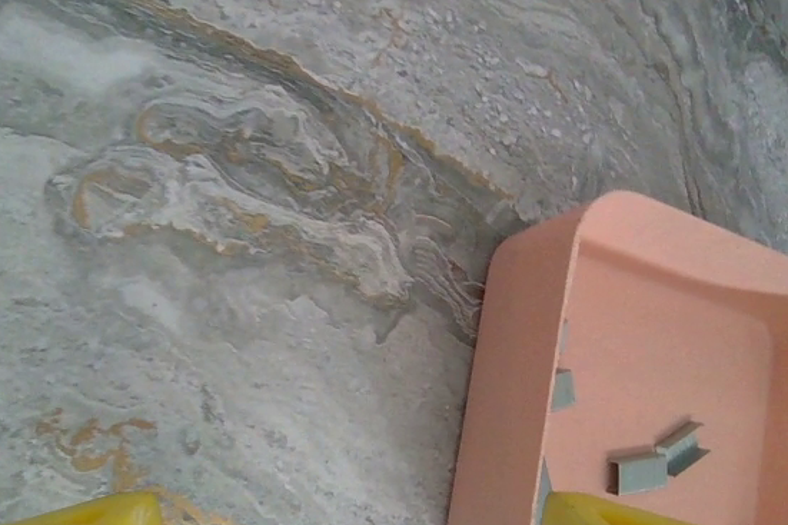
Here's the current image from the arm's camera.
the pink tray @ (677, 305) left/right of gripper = Right
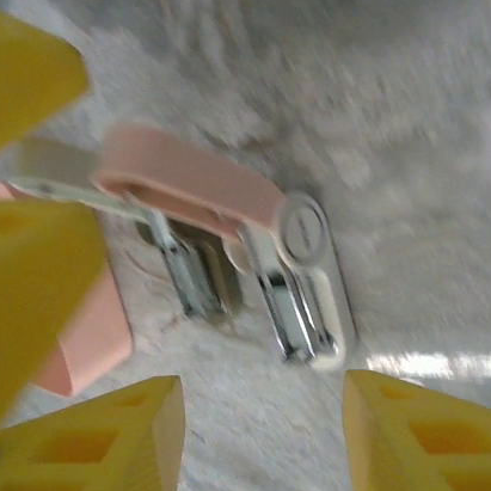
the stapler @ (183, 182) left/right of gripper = Left
